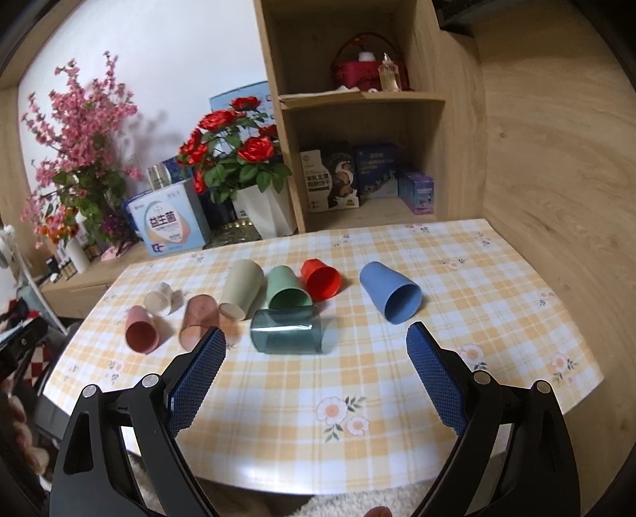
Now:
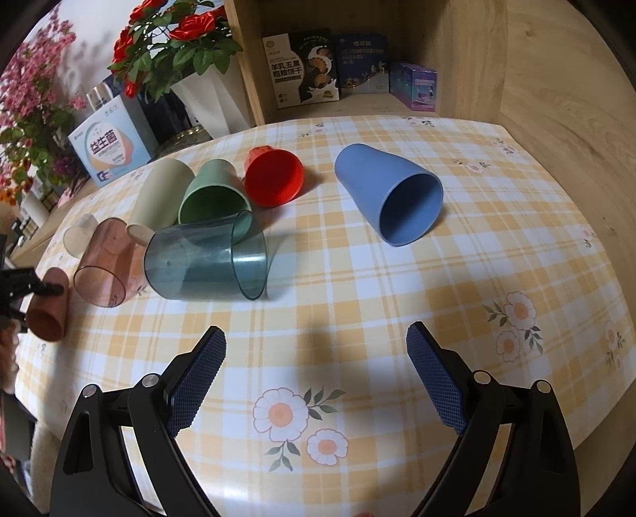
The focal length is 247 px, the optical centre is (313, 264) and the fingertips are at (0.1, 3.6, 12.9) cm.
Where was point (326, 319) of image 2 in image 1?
[356, 363]
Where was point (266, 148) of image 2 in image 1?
[318, 263]
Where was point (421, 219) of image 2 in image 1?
[409, 308]
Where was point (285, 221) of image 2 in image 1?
[329, 310]
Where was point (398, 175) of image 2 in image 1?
[396, 285]
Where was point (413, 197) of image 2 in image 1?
[405, 295]
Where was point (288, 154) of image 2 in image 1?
[332, 269]
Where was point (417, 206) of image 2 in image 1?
[408, 300]
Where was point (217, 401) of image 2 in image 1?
[294, 407]
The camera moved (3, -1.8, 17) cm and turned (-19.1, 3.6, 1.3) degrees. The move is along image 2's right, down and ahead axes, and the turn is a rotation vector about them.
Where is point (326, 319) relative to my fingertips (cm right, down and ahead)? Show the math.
In image 1: (356, 363)
Lens distortion: too large to triangulate
Depth ≈ 18.4 cm
Right of the camera = (x - centre x) * depth / focal length = (326 - 313) * 18.4 / 247 = 1.0 cm
Down from the camera = (y - centre y) * depth / focal length = (319 - 264) * 18.4 / 247 = 4.1 cm
Offset = (right, down, depth) - fingertips = (1.0, 4.1, 18.4) - (0.1, 3.6, 12.9) = (0.9, 0.5, 5.5) cm
Between the fingers? no
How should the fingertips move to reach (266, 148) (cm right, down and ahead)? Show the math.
In image 1: (318, 263)
Lens distortion: too large to triangulate
Depth ≈ 24.8 cm
Right of the camera ≈ -5.2 cm
Down from the camera ≈ -12.8 cm
Offset = (right, down, depth) - fingertips = (-5.2, -12.8, 24.8) - (0.1, 3.6, 12.9) = (-5.3, -16.4, 11.9) cm
Between the fingers? no
